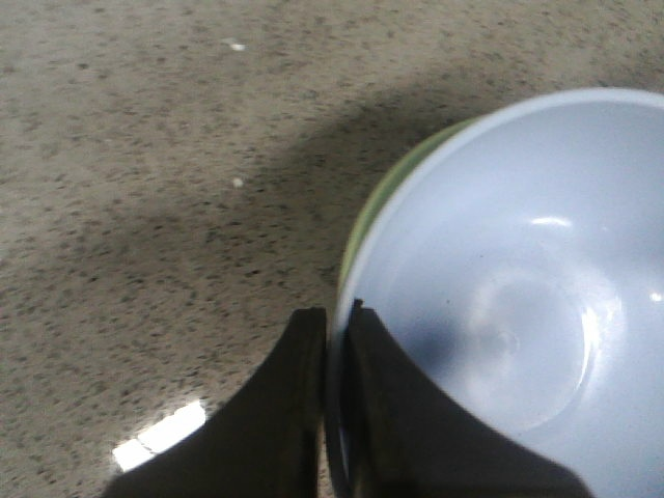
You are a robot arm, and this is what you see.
Input: Which of the surface at (572,443) and the surface at (226,62) is the camera farther from?
Output: Of the surface at (572,443) and the surface at (226,62), the camera is farther from the surface at (226,62).
Input: Please compare the surface at (592,218) and the surface at (427,38) and say which is nearer to the camera.
Output: When the surface at (592,218) and the surface at (427,38) are compared by distance to the camera, the closer is the surface at (592,218).
Input: delta depth the surface at (156,368) vs the surface at (576,188)?
Output: The camera's distance to the surface at (156,368) is greater than its distance to the surface at (576,188) by 2.3 inches.
